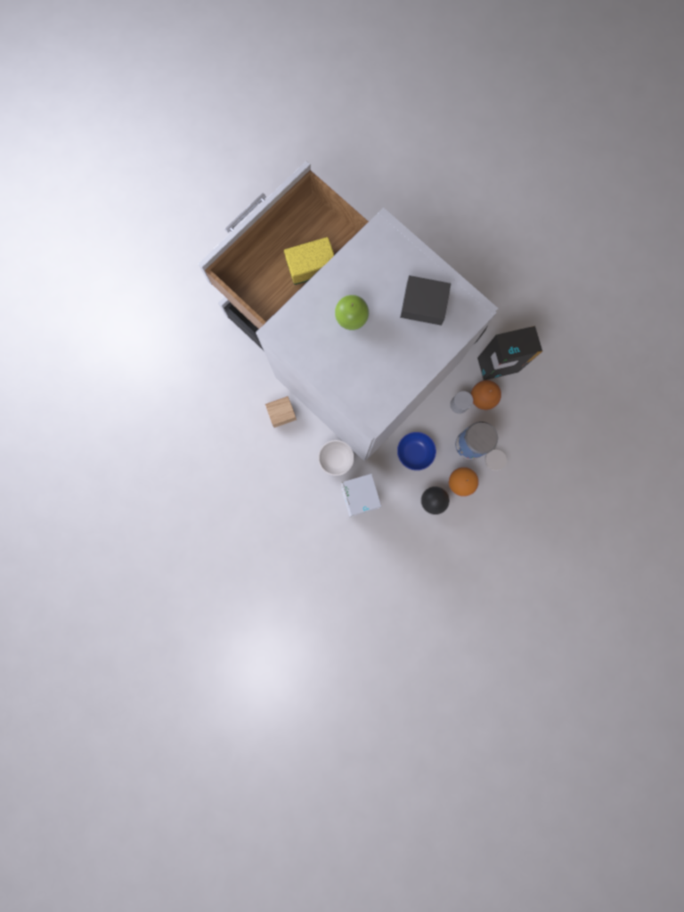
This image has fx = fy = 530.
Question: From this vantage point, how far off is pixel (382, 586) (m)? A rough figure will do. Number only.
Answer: 1.2

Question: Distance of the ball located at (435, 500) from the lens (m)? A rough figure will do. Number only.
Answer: 1.2

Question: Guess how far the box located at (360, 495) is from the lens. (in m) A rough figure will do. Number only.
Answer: 1.1

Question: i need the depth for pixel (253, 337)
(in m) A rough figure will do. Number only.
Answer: 1.3

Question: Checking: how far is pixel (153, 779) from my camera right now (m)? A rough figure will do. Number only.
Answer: 1.2

